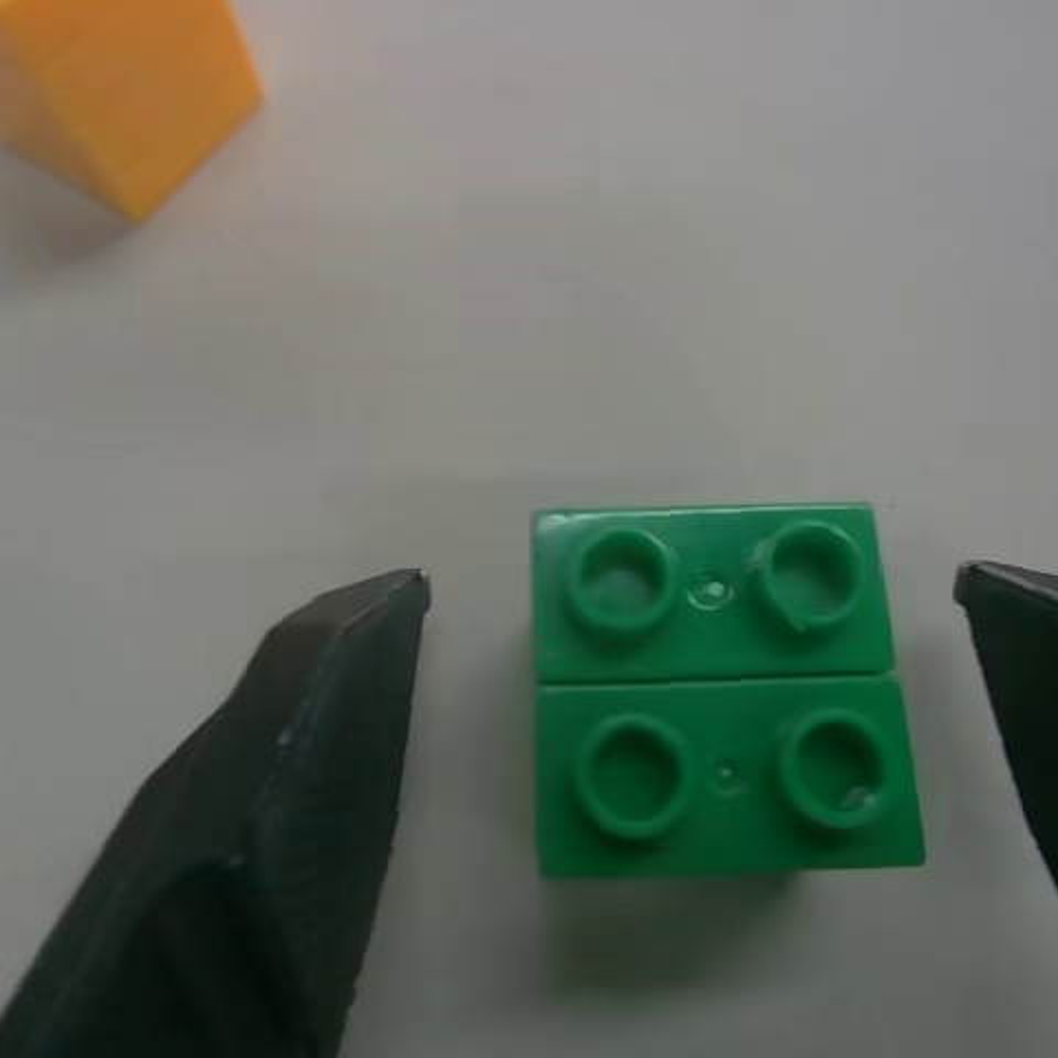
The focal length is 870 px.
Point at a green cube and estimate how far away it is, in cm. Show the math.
Location: (724, 693)
Edges: (721, 507), (731, 875)
Size in pixels = √((731 - 721)² + (875 - 507)²) = 368 px
Physical size ≈ 3.6 cm
Distance = focal length · physical size / size in pixels = 870 · 3.6 / 368 = 8.5 cm
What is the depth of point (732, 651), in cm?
8.8
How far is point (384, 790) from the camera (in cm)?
8.3
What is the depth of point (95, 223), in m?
0.140
